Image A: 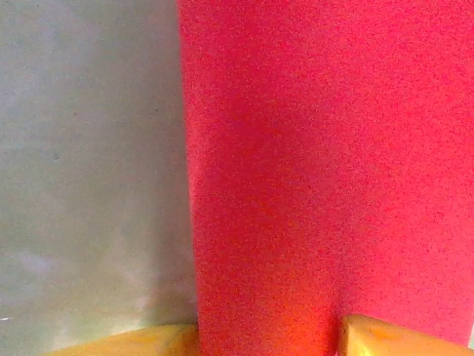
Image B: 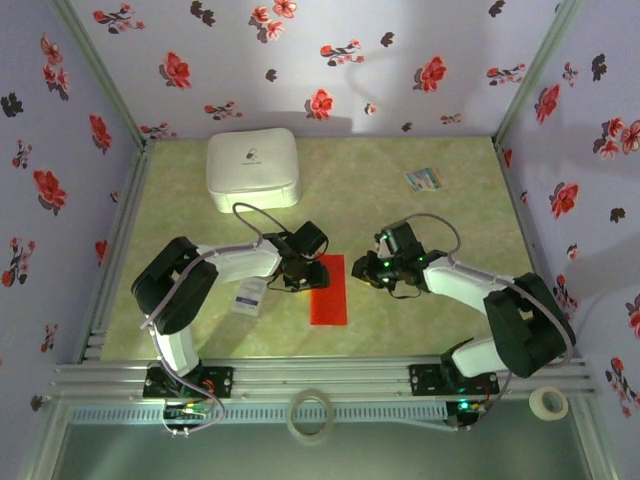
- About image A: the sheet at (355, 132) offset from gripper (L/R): Right by 0.8 inches.
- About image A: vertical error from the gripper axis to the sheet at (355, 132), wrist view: Up by 1.7 inches.
